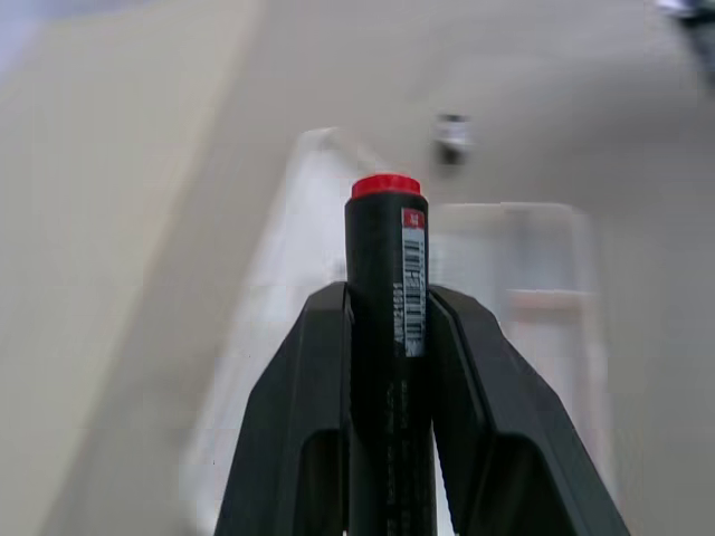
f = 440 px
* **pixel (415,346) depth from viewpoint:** 8.3 cm.
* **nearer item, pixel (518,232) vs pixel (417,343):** Pixel (417,343).
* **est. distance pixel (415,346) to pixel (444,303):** 1.0 cm.
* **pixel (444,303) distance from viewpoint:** 8.2 cm.
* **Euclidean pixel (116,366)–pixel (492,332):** 28.8 cm.
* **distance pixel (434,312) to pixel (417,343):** 0.7 cm.
